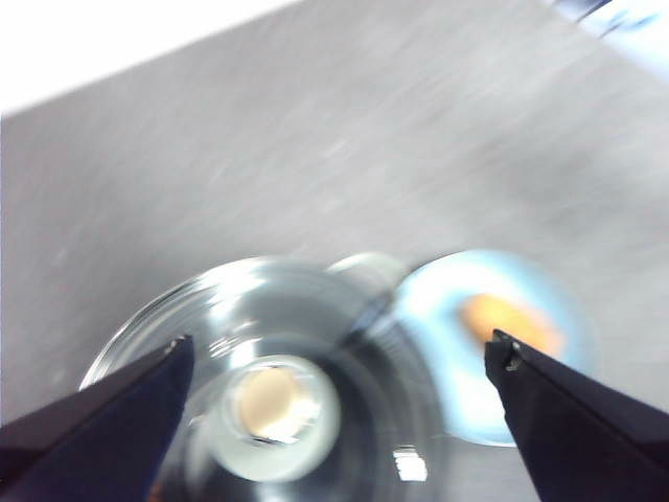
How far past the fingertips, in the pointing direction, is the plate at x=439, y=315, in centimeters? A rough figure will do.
35 cm
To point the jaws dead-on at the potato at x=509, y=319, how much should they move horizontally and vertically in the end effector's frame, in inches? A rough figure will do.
7 in to the right, 6 in down
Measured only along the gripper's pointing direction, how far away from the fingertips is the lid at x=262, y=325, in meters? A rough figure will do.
0.22 m
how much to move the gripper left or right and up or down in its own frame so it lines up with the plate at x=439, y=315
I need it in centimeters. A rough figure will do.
11 cm to the right, 18 cm down
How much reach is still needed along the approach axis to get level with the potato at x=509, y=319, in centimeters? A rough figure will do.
30 cm
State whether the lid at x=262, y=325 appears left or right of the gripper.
Left
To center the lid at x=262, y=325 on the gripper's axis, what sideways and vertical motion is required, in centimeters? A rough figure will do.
6 cm to the left, 12 cm down
